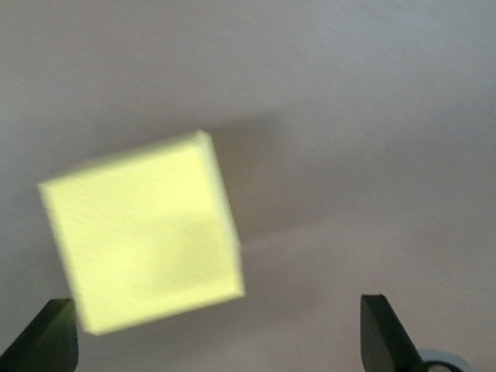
Operator: Which direction along the image's vertical axis must the gripper shift to point at the yellow block near <142, 230>?
Robot: Up.
Operator: How far do I shift left or right to line up with the yellow block near <142, 230>? I need it in millimeters. No need to be exact. Don't use digits.
Robot: Twenty-nine millimetres to the left.
Operator: what's the forward distance to the yellow block near <142, 230> from the fingertips along the gripper's axis
I need it in millimeters. No need to be exact. Don't use digits.
Robot: Nineteen millimetres.
